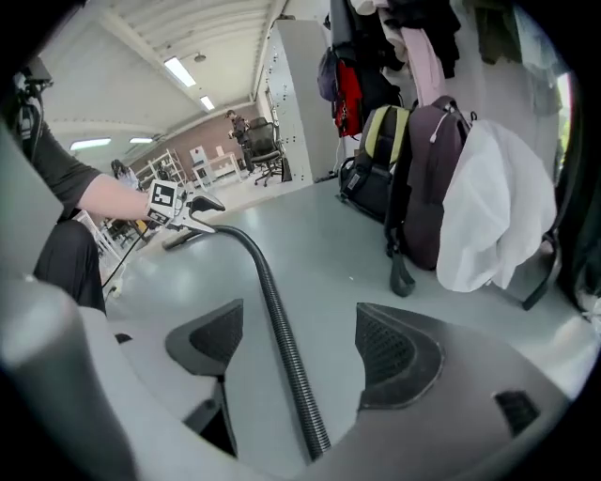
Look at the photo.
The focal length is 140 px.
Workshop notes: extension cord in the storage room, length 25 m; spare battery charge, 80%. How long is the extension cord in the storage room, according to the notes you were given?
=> The extension cord in the storage room is 25 m long.
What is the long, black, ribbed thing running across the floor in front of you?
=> A flexible hose
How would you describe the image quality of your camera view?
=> The view has strong fisheye distortion with dark corners, and it looks a little soft.
What's the depth to the hose @ (272, 309)? Tell me briefly.
=> The hose @ (272, 309) appears at a camera distance of 318 millimeters.
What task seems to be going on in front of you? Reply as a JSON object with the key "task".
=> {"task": "vacuuming the floor"}
